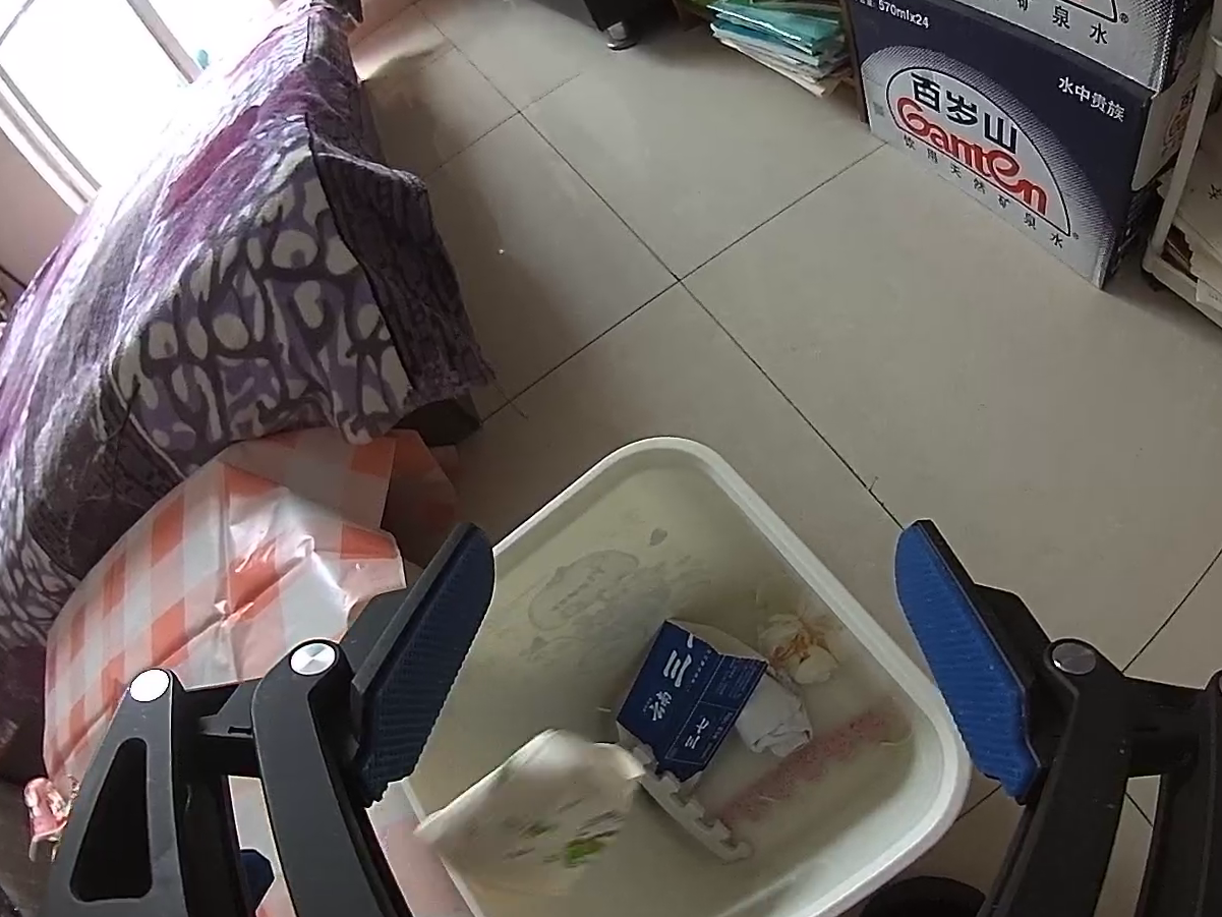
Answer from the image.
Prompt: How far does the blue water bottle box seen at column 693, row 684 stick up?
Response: 4 inches

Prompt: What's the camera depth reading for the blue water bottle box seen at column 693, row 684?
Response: 16 inches

